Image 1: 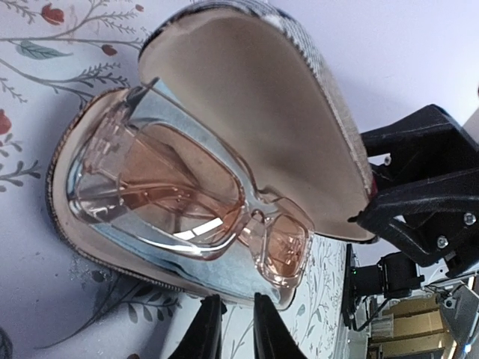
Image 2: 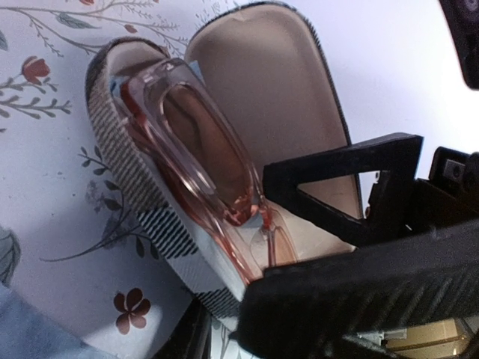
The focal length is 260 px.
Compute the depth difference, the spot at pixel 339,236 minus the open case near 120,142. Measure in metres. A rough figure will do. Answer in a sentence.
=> It's 0.06 metres deeper.
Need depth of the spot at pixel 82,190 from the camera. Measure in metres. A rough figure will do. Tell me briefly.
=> About 0.08 metres.
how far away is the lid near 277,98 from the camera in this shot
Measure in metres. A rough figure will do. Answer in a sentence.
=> It's 0.11 metres away.
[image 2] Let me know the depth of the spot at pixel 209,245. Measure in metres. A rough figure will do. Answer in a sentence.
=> It's about 0.07 metres away.
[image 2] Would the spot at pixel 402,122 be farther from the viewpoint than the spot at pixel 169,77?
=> Yes.
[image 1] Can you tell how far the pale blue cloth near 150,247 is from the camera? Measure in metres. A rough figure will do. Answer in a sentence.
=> I'd estimate 0.07 metres.
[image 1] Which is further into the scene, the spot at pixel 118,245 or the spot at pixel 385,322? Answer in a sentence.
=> The spot at pixel 385,322 is further.
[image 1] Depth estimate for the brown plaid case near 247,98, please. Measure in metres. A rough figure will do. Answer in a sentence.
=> The camera is 0.09 metres from the brown plaid case near 247,98.
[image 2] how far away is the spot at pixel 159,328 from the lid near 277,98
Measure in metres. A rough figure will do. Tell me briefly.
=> Around 0.11 metres, point to point.
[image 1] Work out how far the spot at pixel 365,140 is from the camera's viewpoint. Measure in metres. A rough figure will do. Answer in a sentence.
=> The spot at pixel 365,140 sits about 0.11 metres away.
